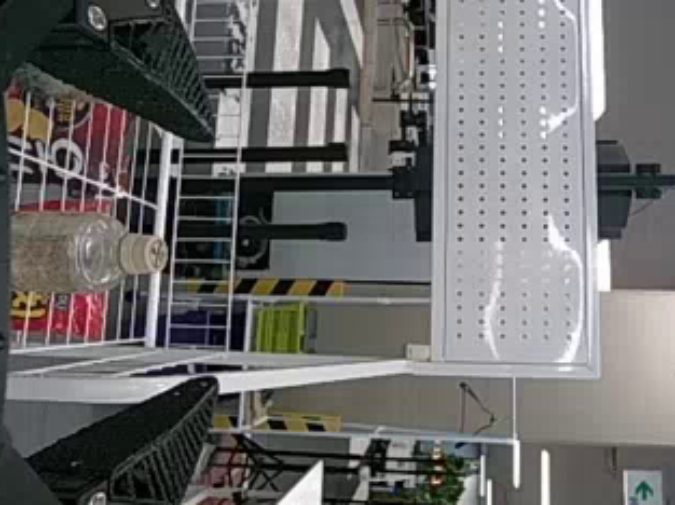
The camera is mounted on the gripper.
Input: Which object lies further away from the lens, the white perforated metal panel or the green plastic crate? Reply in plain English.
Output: Checking the white perforated metal panel against the green plastic crate, the farther from the camera turns out to be the green plastic crate.
